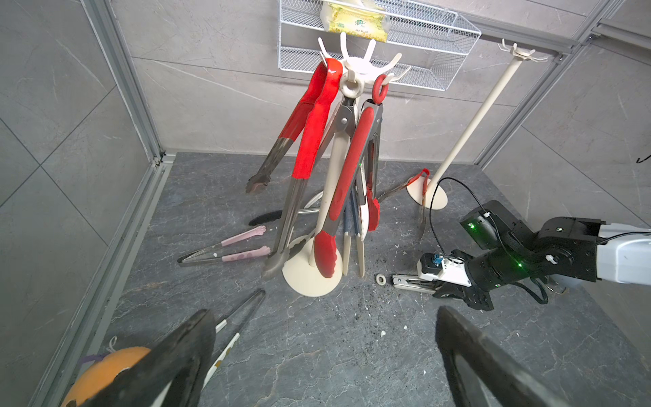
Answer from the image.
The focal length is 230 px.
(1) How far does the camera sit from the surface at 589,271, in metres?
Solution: 0.298m
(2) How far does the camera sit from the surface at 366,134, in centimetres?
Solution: 22.6cm
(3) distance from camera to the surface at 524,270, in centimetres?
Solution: 36.5cm
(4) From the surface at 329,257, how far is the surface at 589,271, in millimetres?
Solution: 343mm
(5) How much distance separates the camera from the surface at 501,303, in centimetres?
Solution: 54.2cm
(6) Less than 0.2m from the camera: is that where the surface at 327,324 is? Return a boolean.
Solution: false
